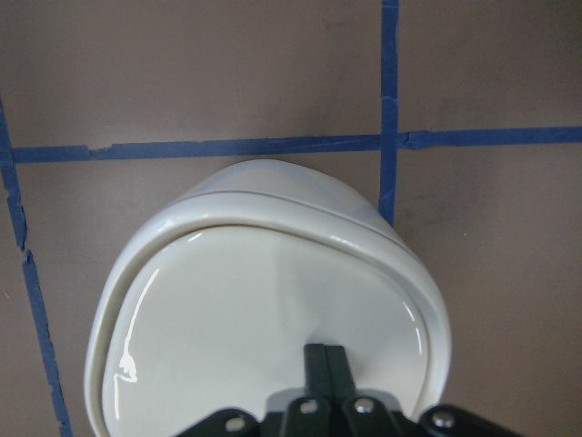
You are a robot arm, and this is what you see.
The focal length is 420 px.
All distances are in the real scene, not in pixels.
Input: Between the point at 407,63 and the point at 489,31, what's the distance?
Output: About 4.9 cm
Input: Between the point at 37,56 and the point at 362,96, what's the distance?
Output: About 19.5 cm
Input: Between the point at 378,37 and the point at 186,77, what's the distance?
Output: About 11.6 cm
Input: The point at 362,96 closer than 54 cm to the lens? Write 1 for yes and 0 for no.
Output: 1
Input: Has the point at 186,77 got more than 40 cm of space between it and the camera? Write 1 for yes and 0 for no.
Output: 0
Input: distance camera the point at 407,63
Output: About 24.8 cm
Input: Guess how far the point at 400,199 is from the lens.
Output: About 27.2 cm
